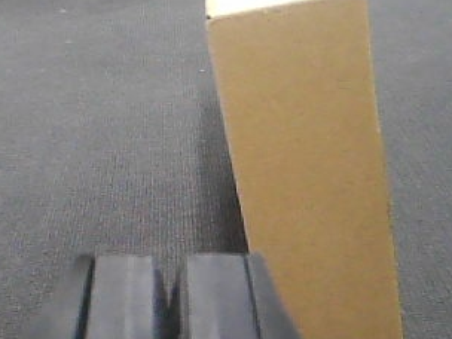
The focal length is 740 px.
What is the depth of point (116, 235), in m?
0.397
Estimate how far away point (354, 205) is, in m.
0.269
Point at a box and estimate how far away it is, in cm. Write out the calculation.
Location: (286, 8)
Opposite edges: (228, 136), (377, 118)
Span in the image = √((377 - 228)² + (136 - 118)²) = 150 px
Physical span ≈ 5.1 cm
Distance = focal length · physical span / span in the image = 740 · 5.1 / 150 = 25.2 cm
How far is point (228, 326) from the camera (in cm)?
9.3
